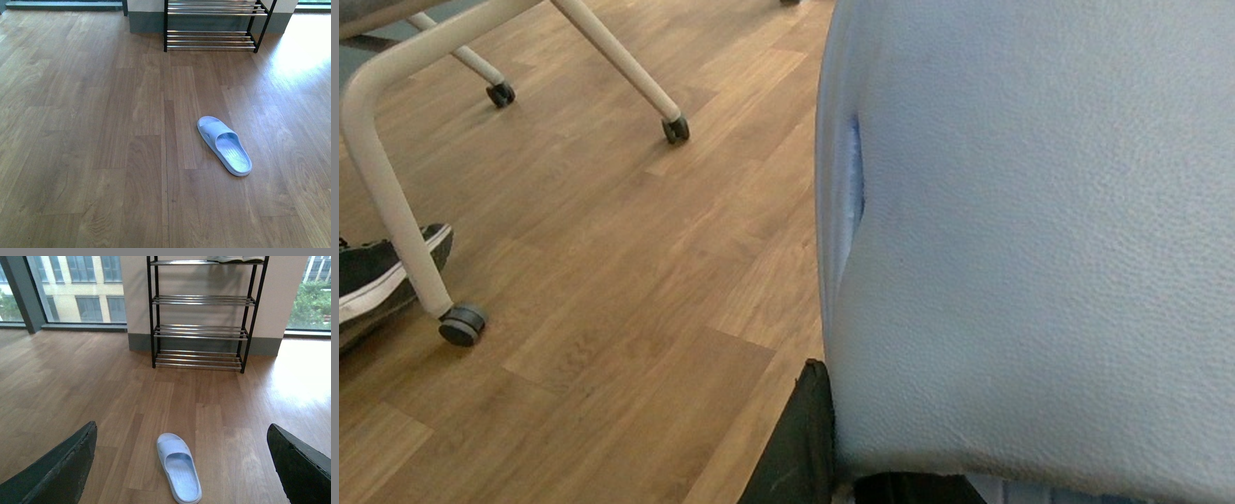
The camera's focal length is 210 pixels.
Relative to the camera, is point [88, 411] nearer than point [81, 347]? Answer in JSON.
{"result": true}
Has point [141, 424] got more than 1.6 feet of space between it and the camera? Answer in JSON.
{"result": true}
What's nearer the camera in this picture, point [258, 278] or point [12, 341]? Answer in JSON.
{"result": "point [258, 278]"}
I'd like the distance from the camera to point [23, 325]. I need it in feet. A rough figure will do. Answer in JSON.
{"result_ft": 6}
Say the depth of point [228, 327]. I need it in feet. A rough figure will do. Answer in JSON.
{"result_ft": 4}
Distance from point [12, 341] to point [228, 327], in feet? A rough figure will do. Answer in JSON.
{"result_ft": 5}
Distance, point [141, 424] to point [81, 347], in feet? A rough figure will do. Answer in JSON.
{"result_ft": 3}
